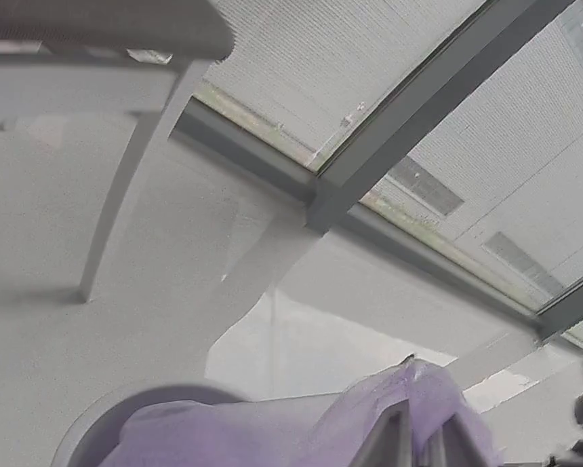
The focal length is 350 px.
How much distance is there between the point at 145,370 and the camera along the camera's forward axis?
1.694ft

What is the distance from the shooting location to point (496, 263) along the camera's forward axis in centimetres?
125.3

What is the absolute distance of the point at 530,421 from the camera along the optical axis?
0.942 metres

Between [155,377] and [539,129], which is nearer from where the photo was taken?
[155,377]

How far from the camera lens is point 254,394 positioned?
0.602m

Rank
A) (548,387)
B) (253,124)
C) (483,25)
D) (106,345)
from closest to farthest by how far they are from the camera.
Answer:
(106,345) < (483,25) < (253,124) < (548,387)

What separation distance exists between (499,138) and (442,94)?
0.339 m

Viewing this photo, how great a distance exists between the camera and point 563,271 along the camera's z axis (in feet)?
4.154

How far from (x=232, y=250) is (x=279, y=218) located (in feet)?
0.659

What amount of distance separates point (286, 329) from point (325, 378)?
4.94 inches

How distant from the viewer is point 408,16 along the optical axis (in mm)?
728

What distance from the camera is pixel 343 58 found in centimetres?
82.0

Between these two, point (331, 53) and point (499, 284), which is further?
point (499, 284)

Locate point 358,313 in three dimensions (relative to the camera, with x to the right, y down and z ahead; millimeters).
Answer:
(161, 201, 865)

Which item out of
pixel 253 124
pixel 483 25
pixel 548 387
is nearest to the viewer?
pixel 483 25

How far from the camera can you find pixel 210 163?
90.3cm

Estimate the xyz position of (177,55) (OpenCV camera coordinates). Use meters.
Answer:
(-0.095, -0.133, 0.261)

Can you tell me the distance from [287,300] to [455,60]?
0.660 m

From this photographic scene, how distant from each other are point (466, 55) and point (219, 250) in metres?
0.685

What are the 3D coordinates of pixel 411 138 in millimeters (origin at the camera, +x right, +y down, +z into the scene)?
(277, -228, 781)

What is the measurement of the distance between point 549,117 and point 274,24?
2.708ft

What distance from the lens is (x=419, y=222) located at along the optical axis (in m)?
1.137

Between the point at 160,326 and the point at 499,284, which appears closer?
the point at 160,326
